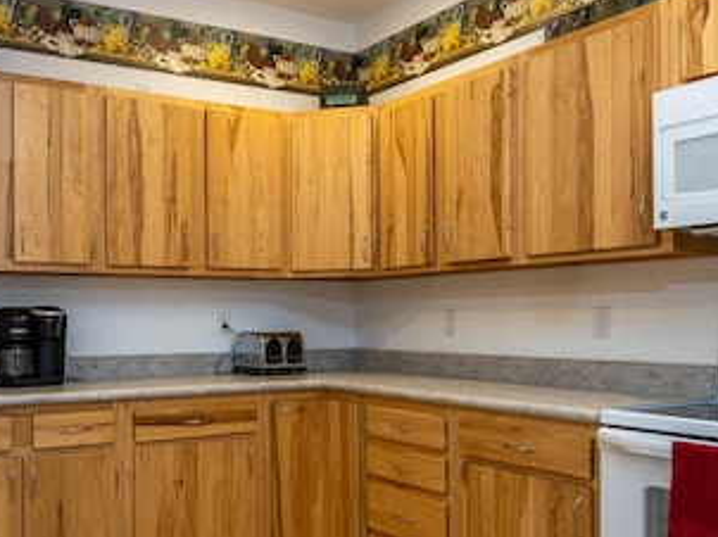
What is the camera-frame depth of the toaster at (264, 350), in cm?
388.9
